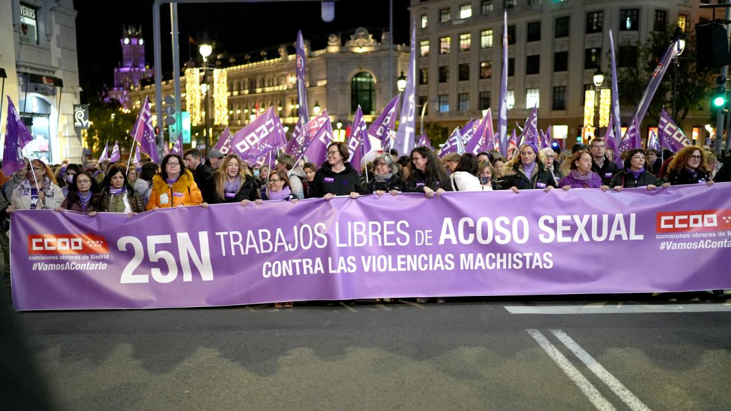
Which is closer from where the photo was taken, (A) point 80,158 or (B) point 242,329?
(B) point 242,329

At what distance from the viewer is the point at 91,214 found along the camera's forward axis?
22.2 feet

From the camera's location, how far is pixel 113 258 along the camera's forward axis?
680 cm

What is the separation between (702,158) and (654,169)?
188 inches

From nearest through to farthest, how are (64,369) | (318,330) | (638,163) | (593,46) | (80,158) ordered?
1. (64,369)
2. (318,330)
3. (638,163)
4. (80,158)
5. (593,46)

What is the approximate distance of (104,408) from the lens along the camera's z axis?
4.29 metres

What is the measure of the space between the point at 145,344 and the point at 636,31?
52.4 metres

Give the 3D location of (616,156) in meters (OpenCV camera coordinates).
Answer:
(5.27, -1.02, 12.95)

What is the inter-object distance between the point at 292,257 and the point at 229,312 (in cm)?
90

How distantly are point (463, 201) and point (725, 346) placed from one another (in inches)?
111

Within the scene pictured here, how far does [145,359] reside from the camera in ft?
17.2

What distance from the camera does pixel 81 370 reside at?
5.02 m

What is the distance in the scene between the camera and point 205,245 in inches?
268

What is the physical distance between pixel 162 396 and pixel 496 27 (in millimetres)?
58865

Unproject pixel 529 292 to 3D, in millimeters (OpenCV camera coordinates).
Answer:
(1825, 969, 6859)

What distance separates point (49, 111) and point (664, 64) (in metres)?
22.4

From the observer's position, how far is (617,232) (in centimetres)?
686

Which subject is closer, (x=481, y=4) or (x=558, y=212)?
(x=558, y=212)

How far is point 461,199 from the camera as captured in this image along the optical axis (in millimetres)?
6840

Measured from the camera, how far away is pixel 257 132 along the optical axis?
431 inches

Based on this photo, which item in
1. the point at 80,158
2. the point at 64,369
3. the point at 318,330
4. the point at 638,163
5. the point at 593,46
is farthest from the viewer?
the point at 593,46

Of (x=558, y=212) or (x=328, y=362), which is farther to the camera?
(x=558, y=212)

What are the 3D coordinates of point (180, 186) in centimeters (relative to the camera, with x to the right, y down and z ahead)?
(-236, -25, 786)
